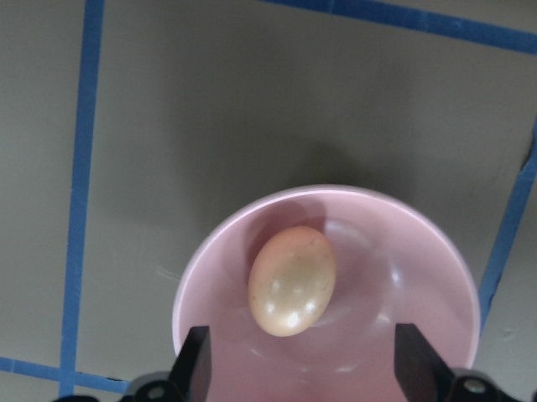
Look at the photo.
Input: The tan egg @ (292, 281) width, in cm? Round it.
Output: Approximately 4 centimetres.
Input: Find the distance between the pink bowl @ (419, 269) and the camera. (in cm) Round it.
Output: Approximately 19 centimetres.
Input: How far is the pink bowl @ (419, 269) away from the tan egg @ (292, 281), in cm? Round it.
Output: Approximately 6 centimetres.
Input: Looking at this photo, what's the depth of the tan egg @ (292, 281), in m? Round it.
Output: Approximately 0.19 metres.
